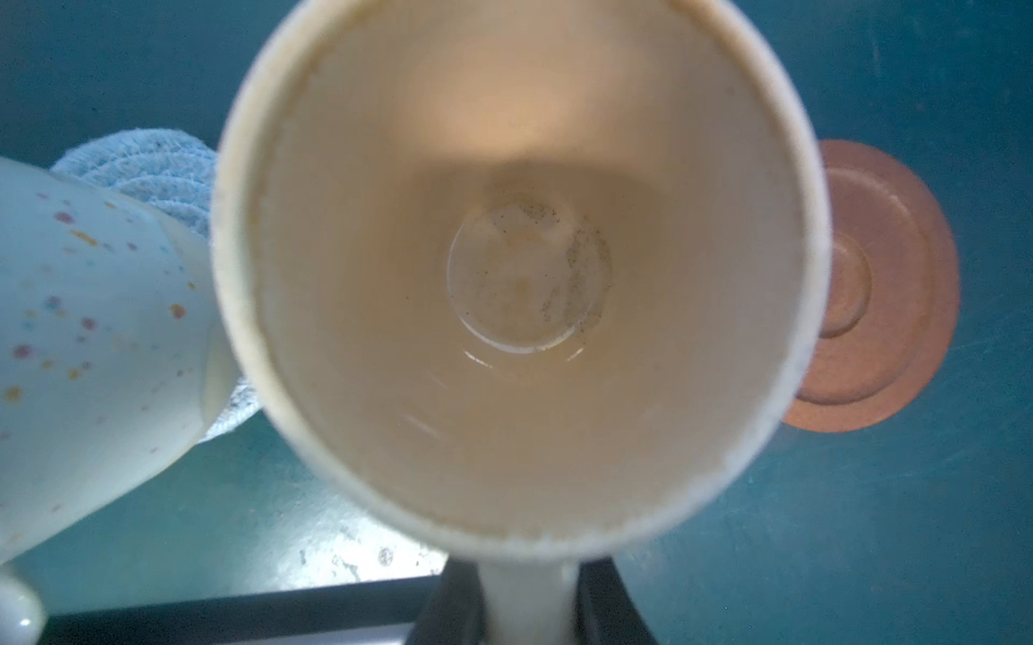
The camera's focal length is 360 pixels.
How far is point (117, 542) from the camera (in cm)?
13.5
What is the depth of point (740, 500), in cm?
15.2
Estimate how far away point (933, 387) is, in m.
0.158
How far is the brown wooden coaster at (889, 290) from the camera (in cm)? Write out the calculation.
Real size ≈ 10.2 cm
Opposite edges: (863, 428), (898, 161)
Size in pixels = √((898 − 863)² + (428 − 161)²) = 269 px
Distance = focal length × real size ÷ size in pixels = 360 × 10.2 ÷ 269 = 13.7 cm
